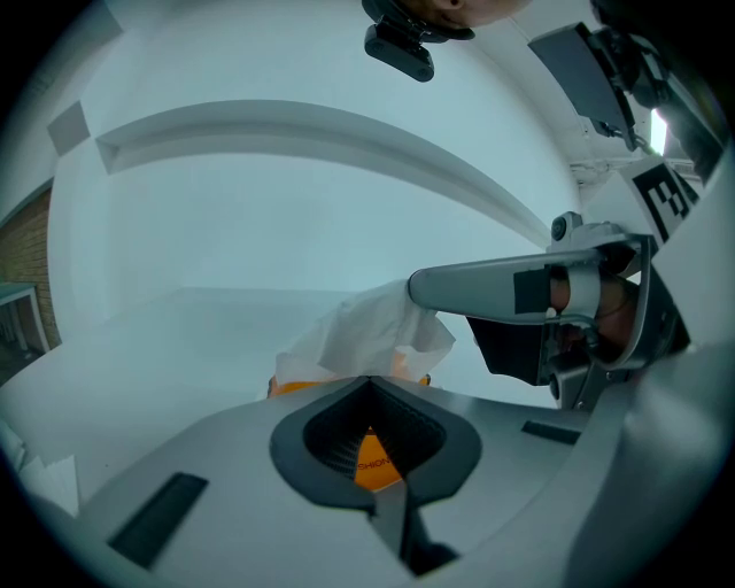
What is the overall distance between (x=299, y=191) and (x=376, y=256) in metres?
0.440

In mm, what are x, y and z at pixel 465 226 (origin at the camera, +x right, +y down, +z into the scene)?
(609, -416, 960)

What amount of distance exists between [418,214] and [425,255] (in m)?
0.221

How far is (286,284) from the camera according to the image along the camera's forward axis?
686 millimetres

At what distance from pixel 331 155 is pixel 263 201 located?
0.348 meters

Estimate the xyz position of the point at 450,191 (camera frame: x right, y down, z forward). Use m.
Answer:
(0.482, -0.597, 0.870)

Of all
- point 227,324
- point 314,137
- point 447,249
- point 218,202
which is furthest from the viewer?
point 447,249

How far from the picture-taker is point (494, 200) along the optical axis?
1.010 meters

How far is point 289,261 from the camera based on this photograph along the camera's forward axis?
26.44 inches

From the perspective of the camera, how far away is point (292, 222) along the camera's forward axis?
2.102 ft

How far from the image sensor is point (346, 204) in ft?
2.295

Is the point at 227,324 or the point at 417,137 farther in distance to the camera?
the point at 417,137

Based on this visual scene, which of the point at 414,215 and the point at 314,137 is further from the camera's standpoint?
the point at 414,215

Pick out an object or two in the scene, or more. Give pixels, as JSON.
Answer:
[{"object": "orange box", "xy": [373, 455]}, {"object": "tissue", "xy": [369, 327]}]

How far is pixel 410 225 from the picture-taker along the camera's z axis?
0.825m

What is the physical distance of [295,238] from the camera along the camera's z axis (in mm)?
659

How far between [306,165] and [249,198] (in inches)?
10.41

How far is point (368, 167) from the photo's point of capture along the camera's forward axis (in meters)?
0.690
